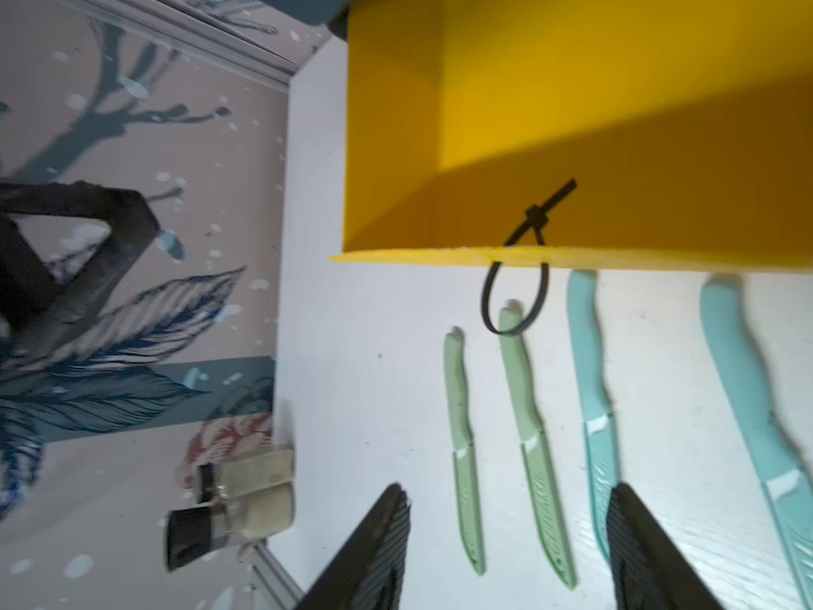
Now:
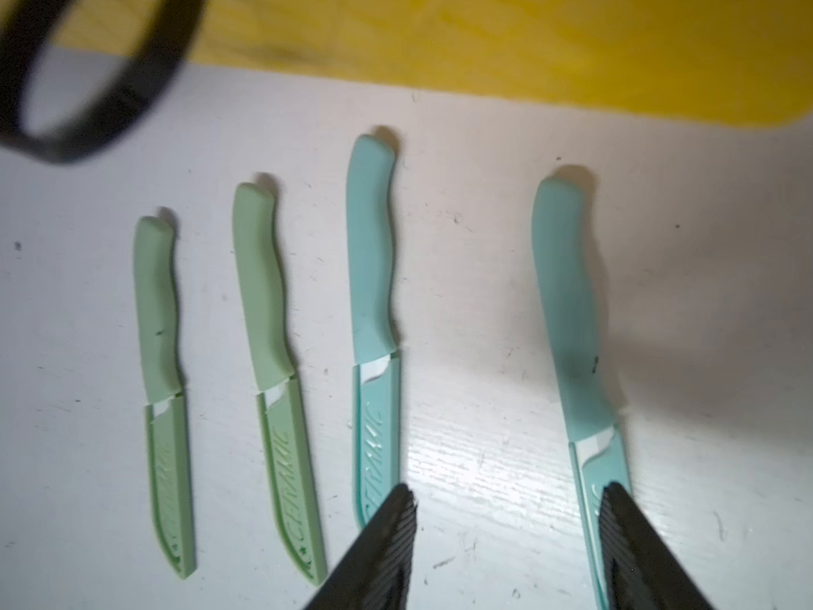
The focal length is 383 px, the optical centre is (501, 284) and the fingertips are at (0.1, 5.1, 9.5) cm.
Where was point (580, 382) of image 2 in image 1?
[760, 432]
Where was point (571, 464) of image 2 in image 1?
[765, 502]
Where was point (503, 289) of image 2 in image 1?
[686, 363]
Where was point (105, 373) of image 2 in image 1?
[427, 431]
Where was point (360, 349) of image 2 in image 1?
[586, 411]
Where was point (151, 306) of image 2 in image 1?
[454, 387]
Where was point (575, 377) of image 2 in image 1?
[755, 428]
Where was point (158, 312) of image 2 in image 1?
[458, 390]
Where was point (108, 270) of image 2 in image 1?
[426, 367]
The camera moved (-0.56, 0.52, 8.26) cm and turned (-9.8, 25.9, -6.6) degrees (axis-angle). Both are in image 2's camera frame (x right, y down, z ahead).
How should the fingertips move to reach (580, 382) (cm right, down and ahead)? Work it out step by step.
Same point in image 1: (760, 432)
Lens distortion: small
Corrected for the turn = (760, 432) rotated by (9.8, -25.9, 6.6) degrees = (539, 358)
Shift in x = 539 - 580 = -41 px
Pixels from centre = 539 - 501 = 38 px
Depth = (focal length · move right - pixels from centre · move ahead) / shift = (383 · (-0.56) - 38 · 8.26) / (-41) = (-214.48 - 313.88) / (-41) = -528.36 / (-41) = 12.9 cm
Right of the camera ≈ 2.7 cm
Down from the camera ≈ 3.1 cm
Offset = (right, down, depth) - fingertips = (2.7, 3.1, 12.9) - (0.1, 5.1, 9.5) = (2.6, -2.0, 3.4) cm
Between the fingers? no
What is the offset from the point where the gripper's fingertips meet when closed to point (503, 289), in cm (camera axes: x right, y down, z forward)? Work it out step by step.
Same point in image 1: (686, 363)
Lens distortion: small, but non-square pixels can throw off triangulation
Estimated depth ≈ 14.9 cm
Right of the camera = (x - centre x) · depth / focal length = (503 - 501) · 14.9 / 383 = 0.1 cm
Down from the camera = (y - centre y) · depth / focal length = (289 - 284) · 14.9 / 383 = 0.2 cm
Offset = (right, down, depth) - fingertips = (0.1, 0.2, 14.9) - (0.1, 5.1, 9.5) = (0.0, -4.9, 5.4) cm
Between the fingers? no
